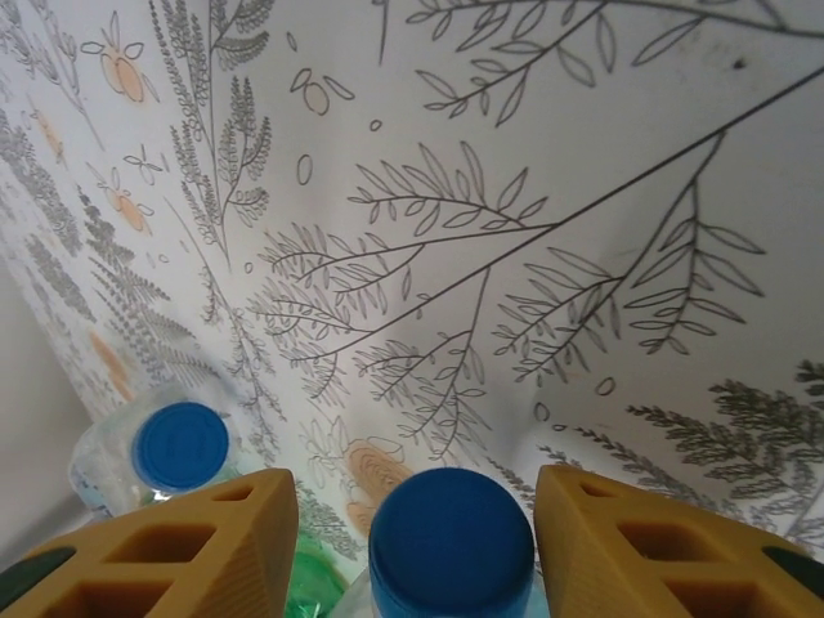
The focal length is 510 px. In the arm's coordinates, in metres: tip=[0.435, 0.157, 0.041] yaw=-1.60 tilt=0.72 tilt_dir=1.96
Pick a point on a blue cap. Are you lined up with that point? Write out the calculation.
Blue cap: pixel (451, 534)
Where the gripper would land if lowered vertically: (416, 492)
Offset right in the picture ~ 0.009 m
Offset up in the picture ~ 0.000 m
Picture right, in the arm's axes = (cos(yaw), sin(yaw)) = (cos(-1.60), sin(-1.60)) = (-0.029, -1.000)
Picture up, in the arm's axes = (-sin(yaw), cos(yaw)) = (1.000, -0.029)
Move = offset right * picture right + offset up * picture up = 0.009 * (-0.029, -1.000) + 0.000 * (1.000, -0.029) = (0.000, -0.009) m
Target = tip + move = (0.435, 0.157) + (0.000, -0.009) = (0.435, 0.148) m
Length of the move = sqrt(0.000**2 + (-0.009)**2) = 0.009 m
Lined up (within 0.02 m)? 0.009 < 0.02, so yes
